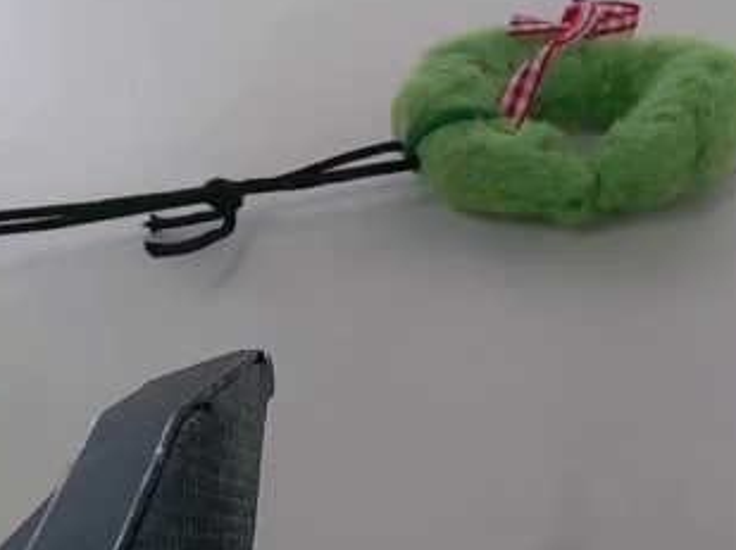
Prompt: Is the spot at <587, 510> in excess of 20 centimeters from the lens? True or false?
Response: false

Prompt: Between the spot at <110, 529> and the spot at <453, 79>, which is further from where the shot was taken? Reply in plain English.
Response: The spot at <453, 79> is further.

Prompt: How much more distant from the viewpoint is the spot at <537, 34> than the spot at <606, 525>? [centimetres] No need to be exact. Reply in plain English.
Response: About 8 centimeters.

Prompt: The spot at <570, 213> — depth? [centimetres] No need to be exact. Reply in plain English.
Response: Looks like 20 centimeters.

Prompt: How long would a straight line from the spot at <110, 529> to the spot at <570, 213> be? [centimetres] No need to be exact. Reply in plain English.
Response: Best guess: 15 centimeters.

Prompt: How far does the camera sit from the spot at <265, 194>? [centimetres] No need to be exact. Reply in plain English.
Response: The depth is 23 centimeters.

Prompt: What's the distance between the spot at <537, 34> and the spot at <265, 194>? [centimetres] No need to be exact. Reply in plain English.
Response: Best guess: 7 centimeters.

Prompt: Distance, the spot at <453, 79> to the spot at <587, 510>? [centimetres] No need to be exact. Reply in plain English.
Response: Around 11 centimeters, point to point.

